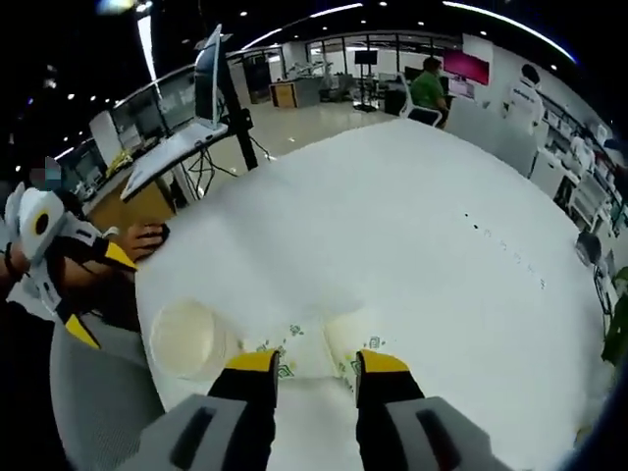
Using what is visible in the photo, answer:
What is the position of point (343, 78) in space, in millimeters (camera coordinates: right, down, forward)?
(675, -4155, 3615)

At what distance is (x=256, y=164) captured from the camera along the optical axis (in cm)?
57.5

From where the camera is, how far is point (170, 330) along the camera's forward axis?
0.445ft

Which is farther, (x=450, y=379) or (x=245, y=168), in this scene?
(x=245, y=168)

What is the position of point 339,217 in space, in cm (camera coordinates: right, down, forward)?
(4.0, -5.9, 35.4)

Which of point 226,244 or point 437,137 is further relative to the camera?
point 437,137

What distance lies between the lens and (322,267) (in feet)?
0.95

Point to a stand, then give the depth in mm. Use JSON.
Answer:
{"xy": [241, 118], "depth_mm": 445}

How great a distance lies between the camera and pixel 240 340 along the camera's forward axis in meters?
0.23

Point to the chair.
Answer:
(93, 392)

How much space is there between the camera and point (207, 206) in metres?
0.42

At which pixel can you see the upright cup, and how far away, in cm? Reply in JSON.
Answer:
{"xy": [186, 339], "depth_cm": 13.3}

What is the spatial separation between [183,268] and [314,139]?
257.9 centimetres

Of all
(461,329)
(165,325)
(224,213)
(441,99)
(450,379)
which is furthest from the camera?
(441,99)

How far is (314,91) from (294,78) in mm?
614

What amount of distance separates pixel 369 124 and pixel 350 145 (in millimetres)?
2890

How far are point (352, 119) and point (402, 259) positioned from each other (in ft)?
11.72

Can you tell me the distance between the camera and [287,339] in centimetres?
17.0

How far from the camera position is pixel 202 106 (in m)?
0.36

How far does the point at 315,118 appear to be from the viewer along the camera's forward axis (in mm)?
3145
